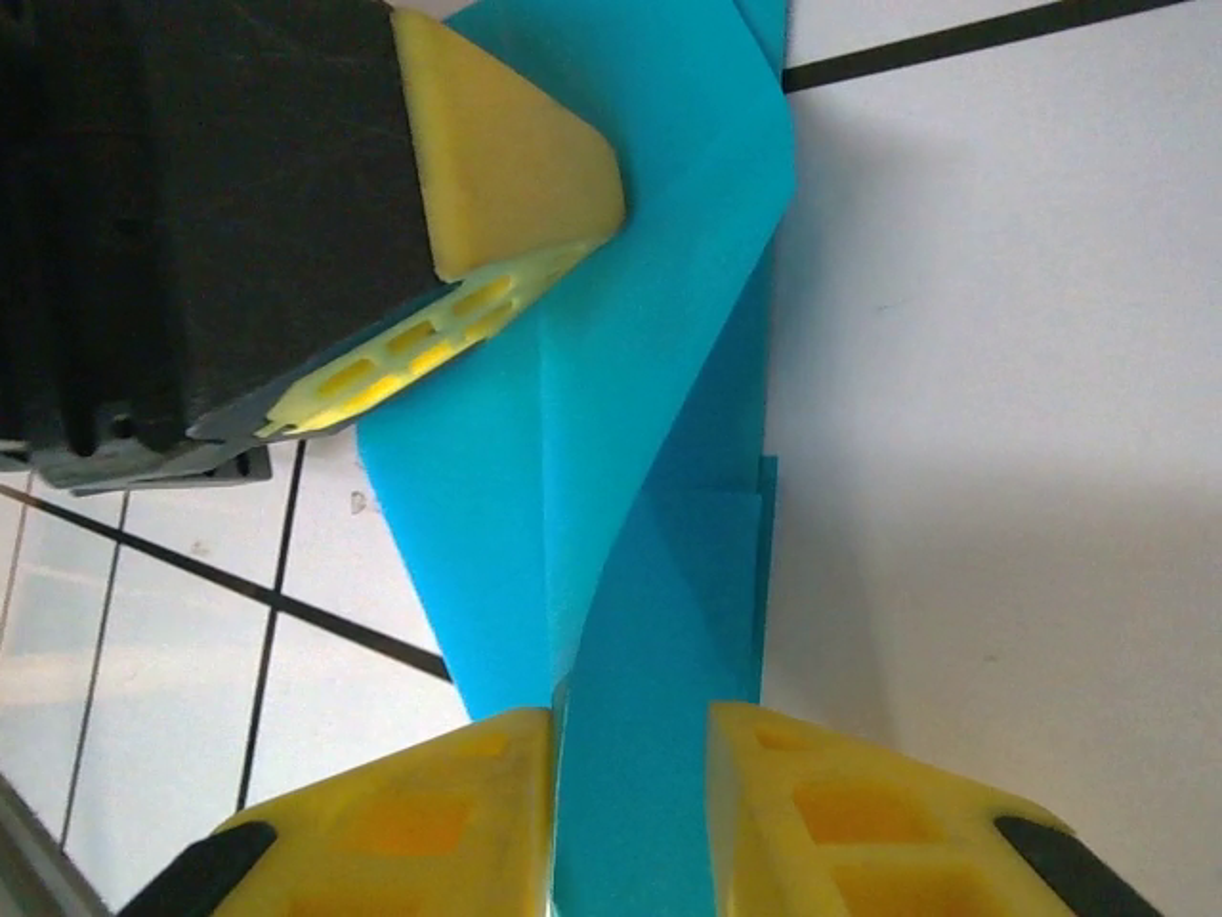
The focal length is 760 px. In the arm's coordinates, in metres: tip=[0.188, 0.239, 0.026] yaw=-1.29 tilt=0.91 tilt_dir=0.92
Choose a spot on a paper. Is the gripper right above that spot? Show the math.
Paper: at (652, 478)
Going straight down, the gripper lands at: (659, 738)
Gap right in the image ≈ -0.001 m
Gap up in the image ≈ 0.036 m
Image right, in the arm's axes = (cos(yaw), sin(yaw)) = (cos(-1.29), sin(-1.29)) = (0.277, -0.961)
Image up, in the arm's axes = (-sin(yaw), cos(yaw)) = (0.961, 0.277)
Move = gap right · image right + gap up · image up = -0.001 · (0.277, -0.961) + 0.036 · (0.961, 0.277) = (0.034, 0.011) m
Goal = tip + move = (0.188, 0.239) + (0.034, 0.011) = (0.222, 0.250) m
Distance to move = √(0.034² + 0.011²) = 0.036 m
Lined up (within 0.02 m)? 0.036 ≥ 0.02, so no
